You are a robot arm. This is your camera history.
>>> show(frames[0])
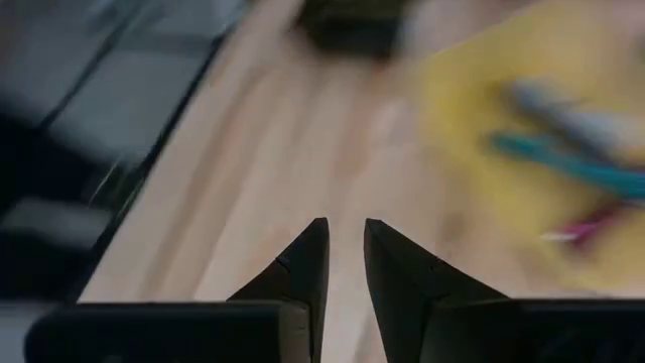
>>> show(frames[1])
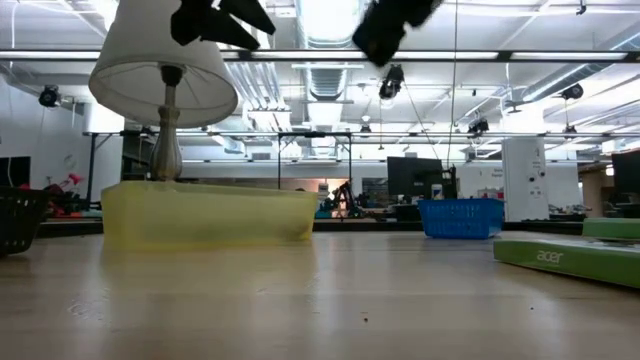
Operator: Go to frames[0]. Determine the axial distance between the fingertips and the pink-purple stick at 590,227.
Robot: 6.2 in
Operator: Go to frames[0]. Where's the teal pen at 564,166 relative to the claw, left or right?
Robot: right
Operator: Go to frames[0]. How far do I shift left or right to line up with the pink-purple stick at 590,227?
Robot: right: 8.9 in
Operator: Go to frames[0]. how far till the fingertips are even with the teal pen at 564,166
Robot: 7.9 in
